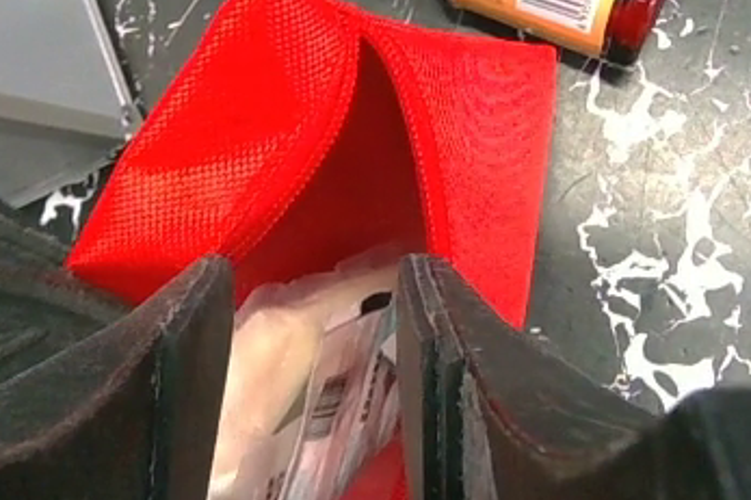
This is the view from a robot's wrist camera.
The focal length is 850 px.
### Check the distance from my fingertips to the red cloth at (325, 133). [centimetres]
2.5 cm

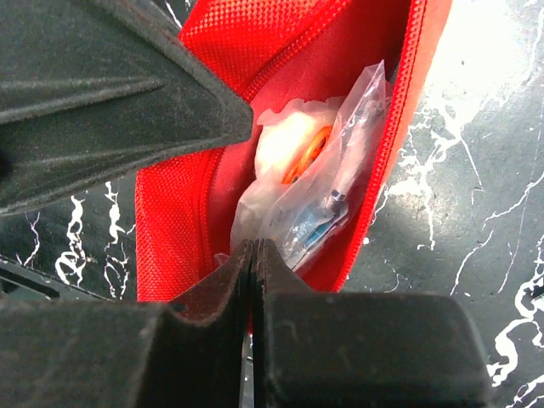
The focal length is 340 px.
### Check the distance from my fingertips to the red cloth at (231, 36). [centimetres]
8.6 cm

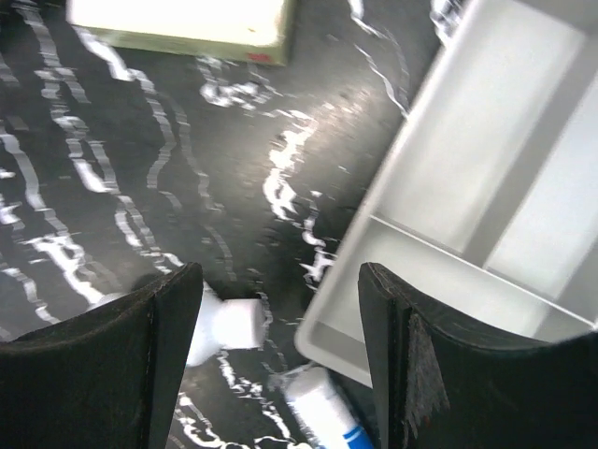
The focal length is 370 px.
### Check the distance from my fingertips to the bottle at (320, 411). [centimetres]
11.8 cm

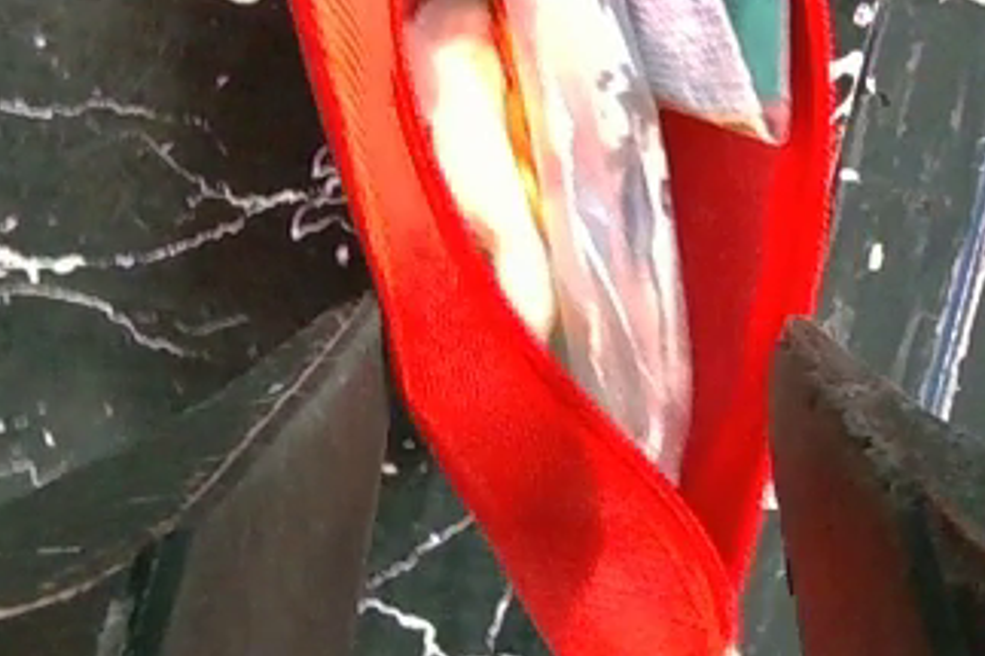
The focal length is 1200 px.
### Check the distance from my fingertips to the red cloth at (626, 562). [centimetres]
3.3 cm

